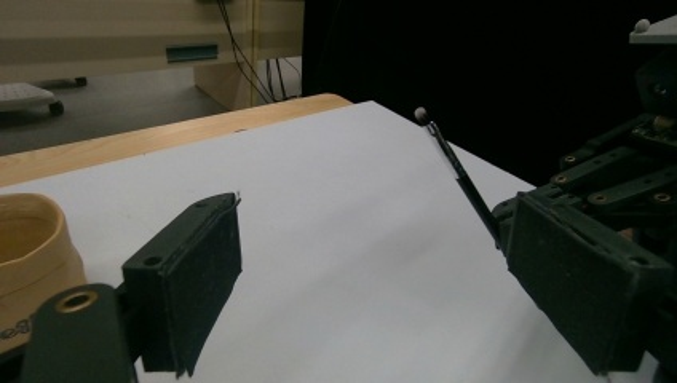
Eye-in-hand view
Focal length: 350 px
The point at (122, 71) — depth? -> About 127.9 centimeters.
How far is the point at (69, 182) from where the picture was taken? -> About 33.9 centimeters.
how much further is the point at (277, 189) than the point at (550, 244) from the cam -> About 30.6 centimeters.
Estimate the distance between the camera and the point at (382, 139). -> About 52.5 centimeters.
distance the point at (122, 71) and the point at (277, 189) -> About 124.1 centimeters.
